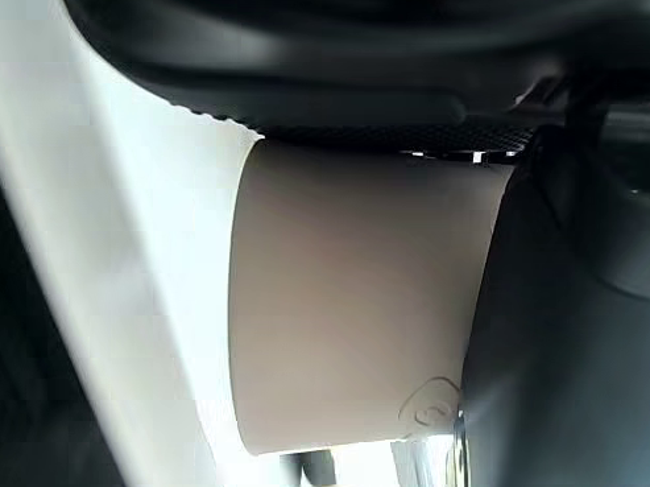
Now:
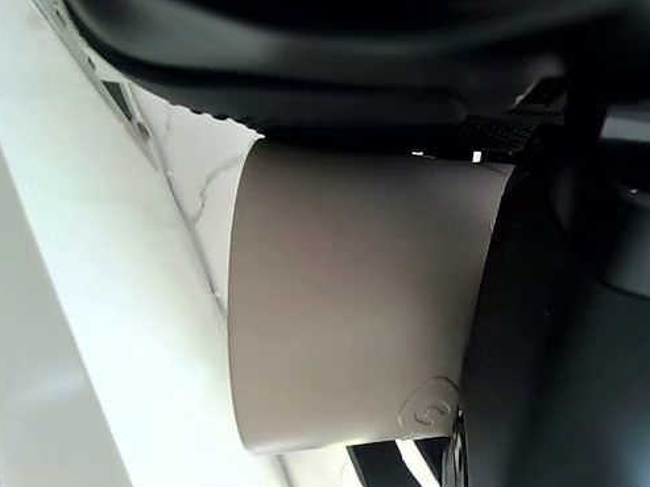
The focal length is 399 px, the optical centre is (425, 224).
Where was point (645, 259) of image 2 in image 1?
on the gripper
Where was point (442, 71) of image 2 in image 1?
on the gripper
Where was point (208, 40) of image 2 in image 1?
on the gripper
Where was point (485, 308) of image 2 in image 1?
on the gripper
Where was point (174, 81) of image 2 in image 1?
on the gripper
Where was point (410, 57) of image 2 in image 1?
on the gripper
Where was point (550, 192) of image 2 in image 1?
on the gripper
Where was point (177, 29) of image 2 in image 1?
on the gripper
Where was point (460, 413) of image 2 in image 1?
on the gripper
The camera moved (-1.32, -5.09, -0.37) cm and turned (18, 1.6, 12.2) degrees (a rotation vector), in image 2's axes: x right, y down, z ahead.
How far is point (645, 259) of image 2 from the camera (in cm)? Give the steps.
In image 1: it moves with the camera, so can't triangulate
Depth ≈ 5.1 cm
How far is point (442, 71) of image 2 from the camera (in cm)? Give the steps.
In image 1: it moves with the camera, so can't triangulate
Depth ≈ 5.4 cm
